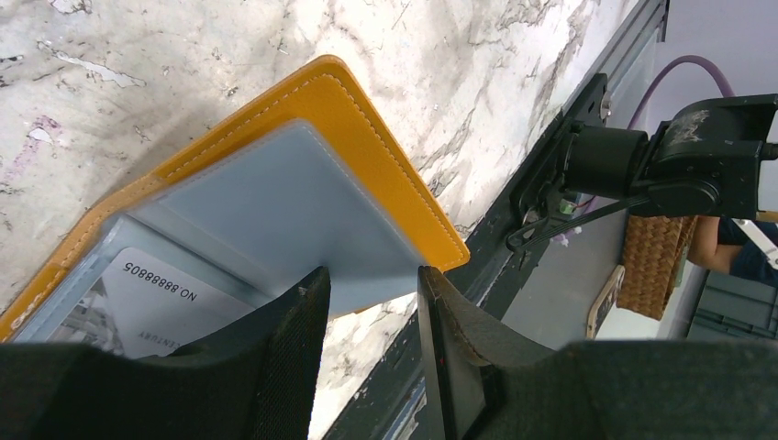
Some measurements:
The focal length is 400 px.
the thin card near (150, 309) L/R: left
